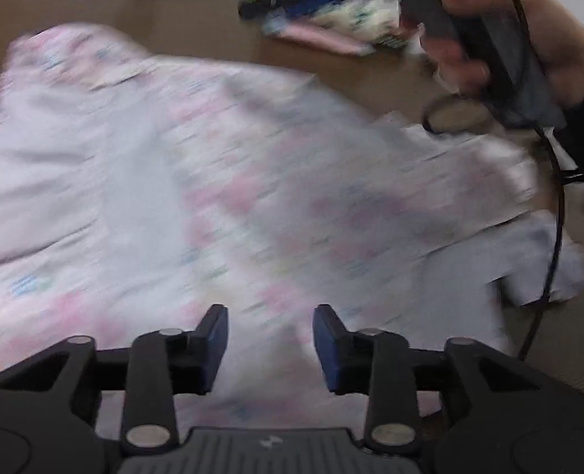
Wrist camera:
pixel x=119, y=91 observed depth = 31.1 cm
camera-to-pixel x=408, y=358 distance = 9.0 cm
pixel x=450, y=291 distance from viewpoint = 27.9 cm
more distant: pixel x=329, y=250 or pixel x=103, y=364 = pixel x=329, y=250
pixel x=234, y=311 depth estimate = 21.7 cm
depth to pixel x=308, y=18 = 54.2 cm
